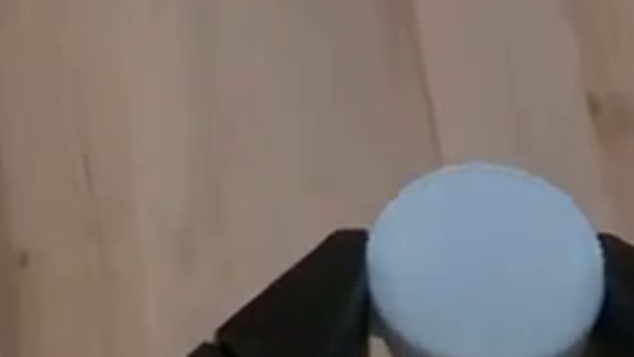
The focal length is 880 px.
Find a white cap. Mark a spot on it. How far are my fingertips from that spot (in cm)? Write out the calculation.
Where the fingertips would meet: at (484, 284), depth ~ 11.0 cm
White cap: at (486, 252), depth ~ 9.6 cm
Forward = object depth - fingertip depth = 9.6 - 11.0 = -1.4 cm
Right of the fingertips ~ -0.1 cm
Down from the fingertips ~ -0.6 cm
Straight-line distance = sqrt(forward**2 + right**2 + down**2) = sqrt((-1.4)**2 + (-0.1)**2 + (-0.6)**2) = 1.5 cm
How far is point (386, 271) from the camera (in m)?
0.095
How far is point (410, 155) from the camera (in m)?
0.265
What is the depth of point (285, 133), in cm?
26.9
